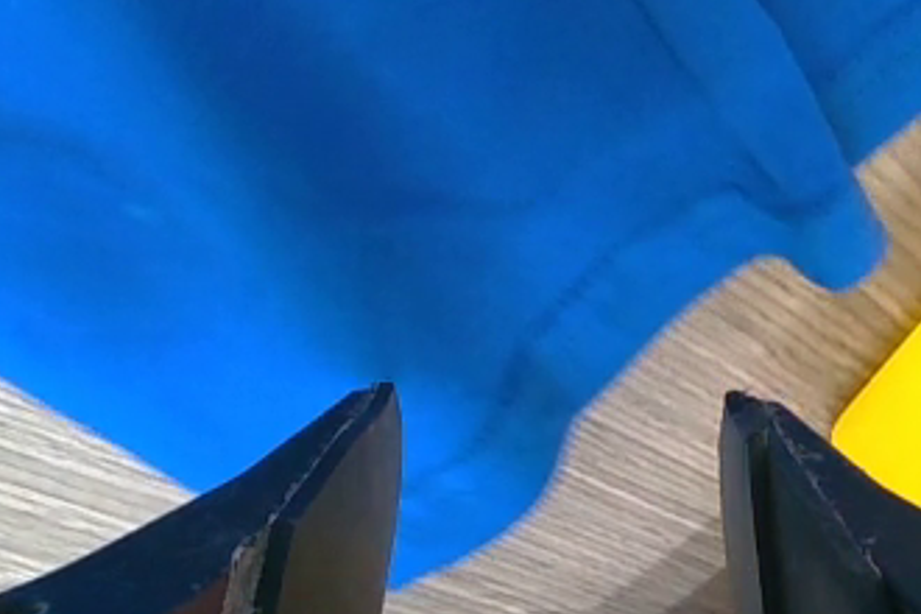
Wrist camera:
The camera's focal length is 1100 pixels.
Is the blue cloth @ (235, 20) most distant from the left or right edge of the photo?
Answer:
right
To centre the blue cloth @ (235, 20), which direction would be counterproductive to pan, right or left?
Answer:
right
